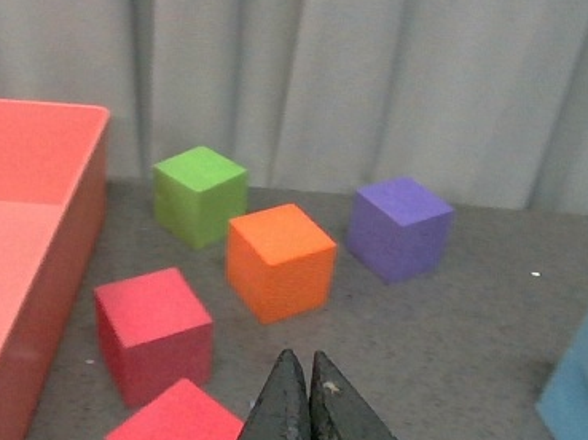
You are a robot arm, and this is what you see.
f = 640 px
Operator: Estimate the camera's range to the purple cube seen at column 400, row 222.
(1) 58.4 inches
(2) 99.7 inches
(3) 20.0 inches
(4) 34.2 inches
Robot: (3) 20.0 inches
Operator: Can the hand, opened 2 inches, get around the purple cube seen at column 400, row 222?
(1) No
(2) Yes
Robot: (1) No
